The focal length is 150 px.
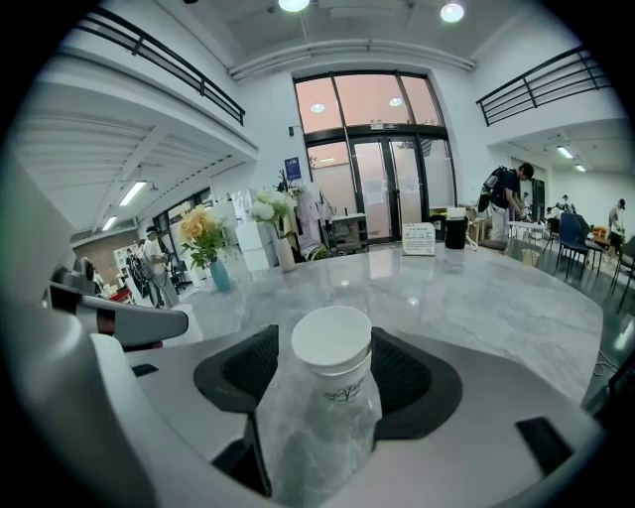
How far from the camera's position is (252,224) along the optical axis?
2.672m

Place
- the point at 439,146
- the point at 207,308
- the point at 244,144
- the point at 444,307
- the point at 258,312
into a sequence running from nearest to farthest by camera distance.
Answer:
the point at 444,307
the point at 258,312
the point at 207,308
the point at 244,144
the point at 439,146

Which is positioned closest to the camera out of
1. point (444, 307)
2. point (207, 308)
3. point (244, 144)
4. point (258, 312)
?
point (444, 307)

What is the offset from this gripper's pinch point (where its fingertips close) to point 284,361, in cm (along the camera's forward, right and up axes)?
(8.7, -4.8, -10.5)

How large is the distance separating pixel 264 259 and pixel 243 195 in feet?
4.353

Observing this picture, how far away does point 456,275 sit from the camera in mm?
310

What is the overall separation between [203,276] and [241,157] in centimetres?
311.8

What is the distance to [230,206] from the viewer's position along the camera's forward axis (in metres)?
2.695

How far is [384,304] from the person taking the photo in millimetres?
284

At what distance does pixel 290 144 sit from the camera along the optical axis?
105.64 inches

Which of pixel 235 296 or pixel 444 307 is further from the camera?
pixel 235 296

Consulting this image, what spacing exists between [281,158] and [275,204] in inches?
122.37

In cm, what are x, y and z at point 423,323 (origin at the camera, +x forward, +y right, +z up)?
(20.8, 16.9, -11.3)

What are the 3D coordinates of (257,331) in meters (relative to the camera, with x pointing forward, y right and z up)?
(0.265, -0.125, -0.150)

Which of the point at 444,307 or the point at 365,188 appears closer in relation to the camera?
the point at 444,307

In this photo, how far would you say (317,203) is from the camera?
2813mm

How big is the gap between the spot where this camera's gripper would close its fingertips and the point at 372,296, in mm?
249

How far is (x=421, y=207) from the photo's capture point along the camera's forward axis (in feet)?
10.079

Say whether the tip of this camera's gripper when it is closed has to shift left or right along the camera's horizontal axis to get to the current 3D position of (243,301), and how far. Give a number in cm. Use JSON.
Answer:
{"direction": "left", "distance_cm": 21.7}

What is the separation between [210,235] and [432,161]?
439.3 centimetres

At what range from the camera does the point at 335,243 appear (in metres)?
3.269

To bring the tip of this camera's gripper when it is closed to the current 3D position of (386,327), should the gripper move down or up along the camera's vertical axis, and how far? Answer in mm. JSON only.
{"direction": "down", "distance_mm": 66}

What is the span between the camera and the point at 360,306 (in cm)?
29.6

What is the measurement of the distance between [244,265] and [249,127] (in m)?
3.150

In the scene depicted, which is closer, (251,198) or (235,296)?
(235,296)

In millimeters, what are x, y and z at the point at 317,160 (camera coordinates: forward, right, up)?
(3006, -68, 2134)

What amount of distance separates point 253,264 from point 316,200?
5.932 ft
